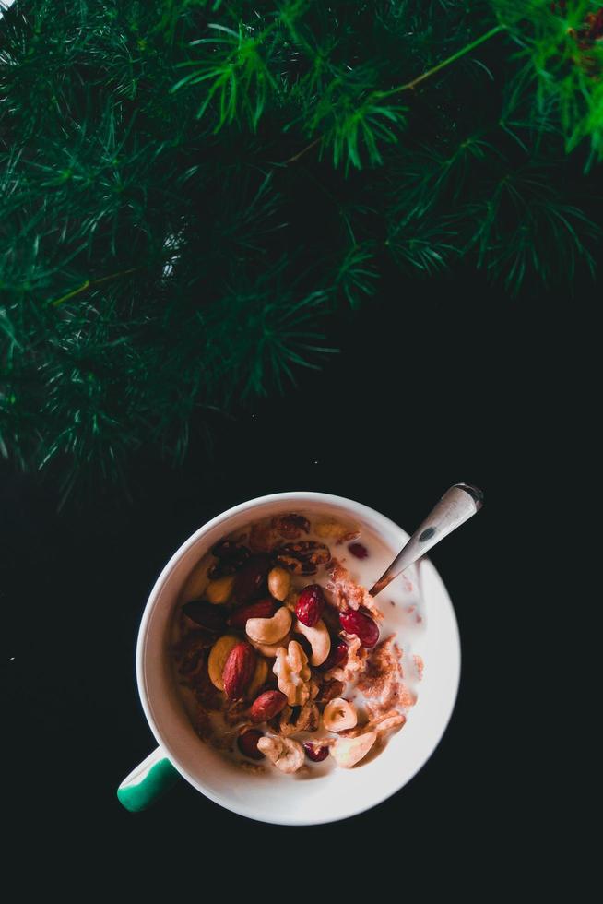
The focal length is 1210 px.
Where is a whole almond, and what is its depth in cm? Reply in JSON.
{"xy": [239, 670], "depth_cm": 45.2}
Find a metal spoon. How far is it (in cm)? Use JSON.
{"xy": [434, 529], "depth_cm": 43.3}
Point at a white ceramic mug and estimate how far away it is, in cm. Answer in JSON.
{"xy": [273, 785], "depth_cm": 45.8}
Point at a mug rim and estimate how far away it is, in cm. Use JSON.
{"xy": [160, 587], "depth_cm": 43.6}
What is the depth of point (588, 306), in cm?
46.3
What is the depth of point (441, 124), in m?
0.393
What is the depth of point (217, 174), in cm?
39.7
